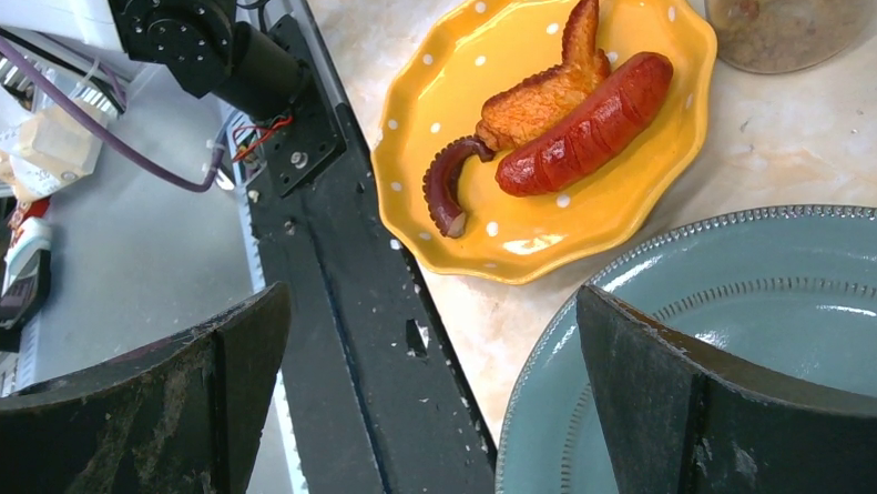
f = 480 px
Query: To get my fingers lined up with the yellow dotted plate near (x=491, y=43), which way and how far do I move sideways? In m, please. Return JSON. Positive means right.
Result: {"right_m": 0.034}
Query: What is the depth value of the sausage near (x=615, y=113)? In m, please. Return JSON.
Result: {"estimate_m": 0.214}
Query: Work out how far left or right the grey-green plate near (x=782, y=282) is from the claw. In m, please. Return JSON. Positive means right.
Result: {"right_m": 0.131}
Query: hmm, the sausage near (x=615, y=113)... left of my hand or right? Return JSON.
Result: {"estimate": "right"}
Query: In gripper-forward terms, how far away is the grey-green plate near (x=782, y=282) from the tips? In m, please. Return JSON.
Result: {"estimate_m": 0.020}
